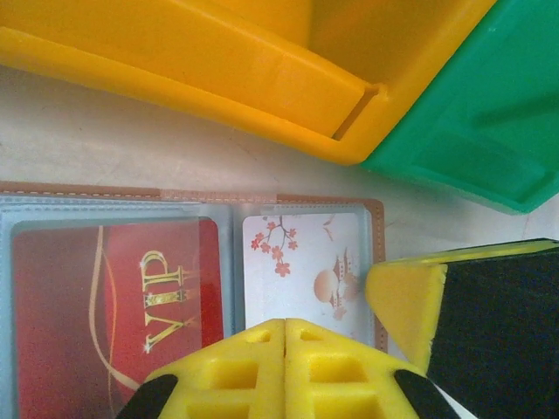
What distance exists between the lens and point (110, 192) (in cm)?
10.7

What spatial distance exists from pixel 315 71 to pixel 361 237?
8.7 centimetres

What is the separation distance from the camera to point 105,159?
0.350 ft

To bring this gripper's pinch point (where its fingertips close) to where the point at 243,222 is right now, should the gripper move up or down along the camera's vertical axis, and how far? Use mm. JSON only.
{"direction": "up", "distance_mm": 30}

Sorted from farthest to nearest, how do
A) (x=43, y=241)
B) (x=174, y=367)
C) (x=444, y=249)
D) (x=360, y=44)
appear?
1. (x=444, y=249)
2. (x=360, y=44)
3. (x=43, y=241)
4. (x=174, y=367)

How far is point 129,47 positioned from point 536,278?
0.116 metres

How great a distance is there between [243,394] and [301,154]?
104mm

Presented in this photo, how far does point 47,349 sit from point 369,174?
13.9 centimetres

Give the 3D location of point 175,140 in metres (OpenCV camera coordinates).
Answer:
(-0.036, -0.024, 0.118)

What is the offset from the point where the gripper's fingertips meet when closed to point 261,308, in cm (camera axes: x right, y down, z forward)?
(-0.8, 0.1, 3.1)

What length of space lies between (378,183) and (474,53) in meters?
0.078

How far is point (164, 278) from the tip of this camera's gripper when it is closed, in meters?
0.042

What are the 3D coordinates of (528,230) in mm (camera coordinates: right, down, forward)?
(178, 15, 244)

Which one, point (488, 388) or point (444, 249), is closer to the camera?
point (488, 388)

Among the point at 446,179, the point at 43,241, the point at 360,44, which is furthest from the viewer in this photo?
the point at 446,179

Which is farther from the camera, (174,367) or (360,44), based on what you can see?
(360,44)

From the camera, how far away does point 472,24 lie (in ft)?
0.307

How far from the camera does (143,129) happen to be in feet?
0.371

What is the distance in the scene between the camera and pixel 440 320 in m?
0.102

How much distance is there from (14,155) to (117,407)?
77 millimetres

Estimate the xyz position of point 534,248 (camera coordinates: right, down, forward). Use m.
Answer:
(0.077, 0.012, 0.103)

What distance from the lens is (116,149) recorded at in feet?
0.356

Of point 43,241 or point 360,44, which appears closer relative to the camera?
point 43,241

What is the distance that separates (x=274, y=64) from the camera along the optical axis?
8.9 cm

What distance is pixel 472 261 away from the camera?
0.328 ft

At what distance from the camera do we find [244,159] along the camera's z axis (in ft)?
0.431

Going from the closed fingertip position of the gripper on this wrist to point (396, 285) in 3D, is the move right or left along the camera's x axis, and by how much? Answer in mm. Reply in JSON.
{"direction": "right", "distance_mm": 39}
